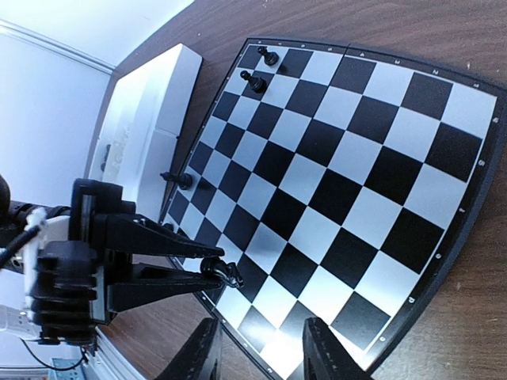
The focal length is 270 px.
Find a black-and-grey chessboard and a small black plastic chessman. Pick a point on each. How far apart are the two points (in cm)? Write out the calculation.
Black-and-grey chessboard: pixel (342, 178), depth ≈ 18.5 cm
Small black plastic chessman: pixel (257, 83), depth ≈ 25.1 cm
Gap across the image ≈ 11.3 cm
Depth gap = 25.1 - 18.5 = 6.6 cm
Straight-line distance = sqrt(gap across the image^2 + depth gap^2) = sqrt(11.3^2 + 6.6^2) = 13.1 cm
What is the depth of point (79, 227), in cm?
14.0
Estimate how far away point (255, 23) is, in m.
0.312
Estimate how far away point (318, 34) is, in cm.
24.4
